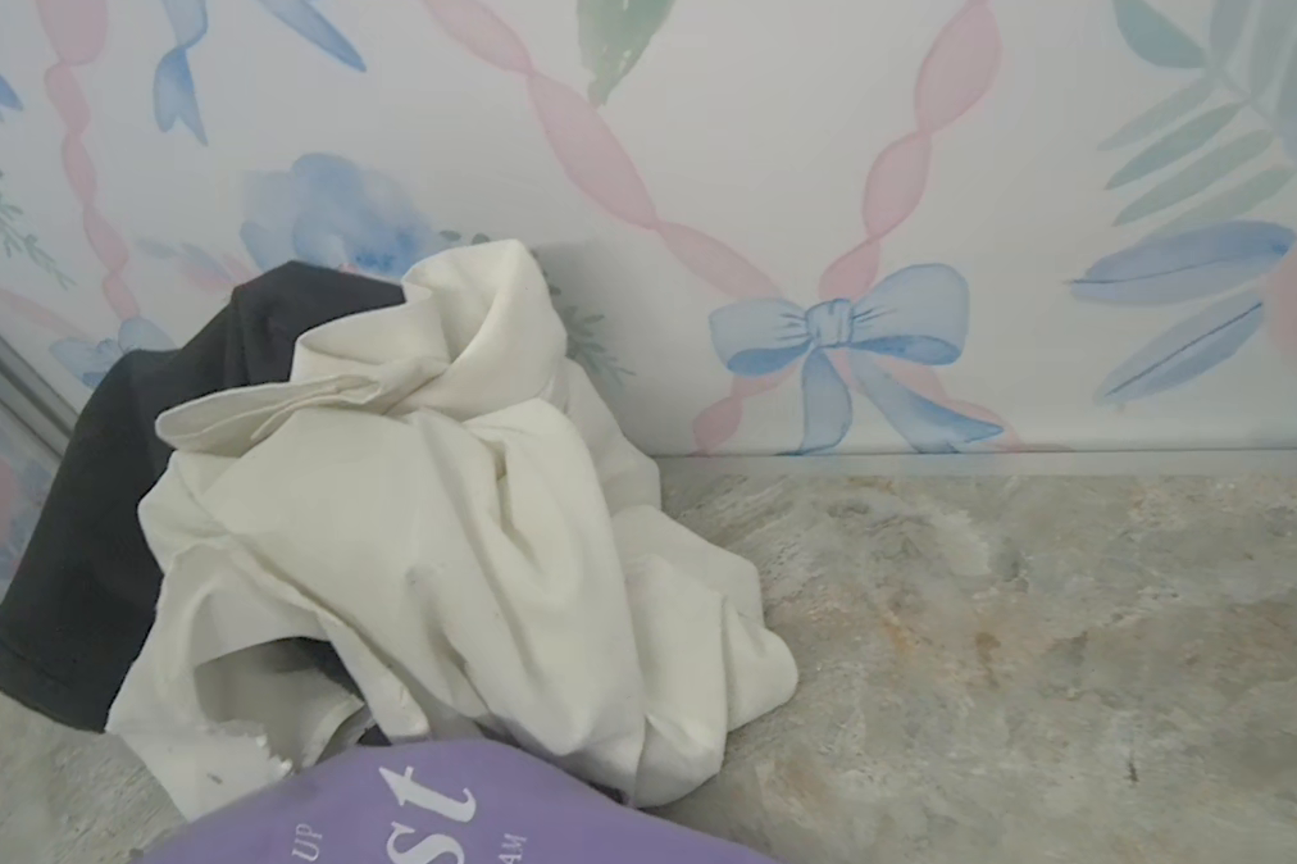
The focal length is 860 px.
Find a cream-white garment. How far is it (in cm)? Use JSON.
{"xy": [404, 505], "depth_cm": 33.9}
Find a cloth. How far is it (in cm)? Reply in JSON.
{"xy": [71, 622], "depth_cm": 40.8}
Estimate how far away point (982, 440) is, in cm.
50.6
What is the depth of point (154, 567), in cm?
42.3
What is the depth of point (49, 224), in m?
0.597
